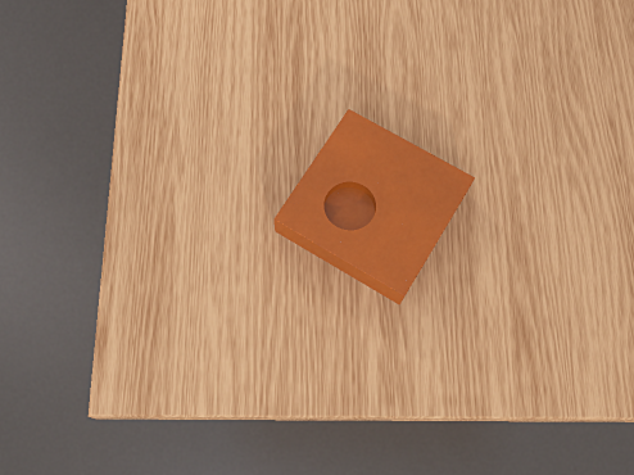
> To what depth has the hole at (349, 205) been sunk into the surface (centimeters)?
1.3 centimetres
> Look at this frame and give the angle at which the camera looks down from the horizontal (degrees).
71°
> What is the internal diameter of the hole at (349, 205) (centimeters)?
4.7 centimetres
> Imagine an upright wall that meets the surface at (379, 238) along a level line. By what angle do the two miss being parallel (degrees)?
90°
